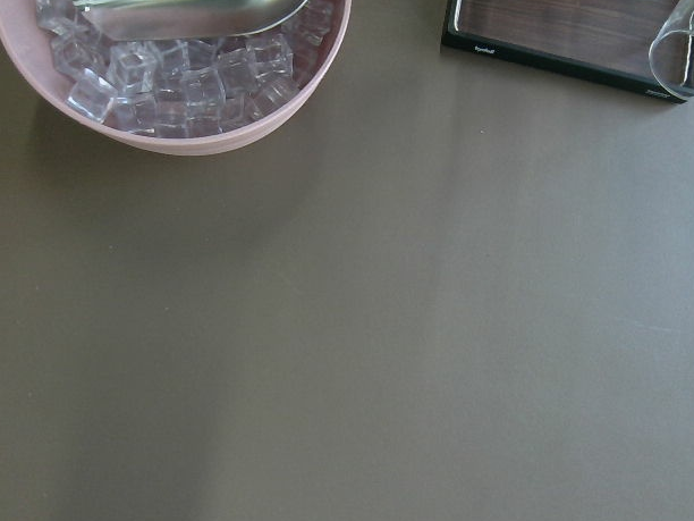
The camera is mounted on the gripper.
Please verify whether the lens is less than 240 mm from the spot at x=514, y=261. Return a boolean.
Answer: false
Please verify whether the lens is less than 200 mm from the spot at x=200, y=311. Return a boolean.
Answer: false
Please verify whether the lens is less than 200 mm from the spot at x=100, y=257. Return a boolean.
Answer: false
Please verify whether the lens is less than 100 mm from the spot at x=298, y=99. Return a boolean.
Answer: false
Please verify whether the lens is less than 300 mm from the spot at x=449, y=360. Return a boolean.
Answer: false
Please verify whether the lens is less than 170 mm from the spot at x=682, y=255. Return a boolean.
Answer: false
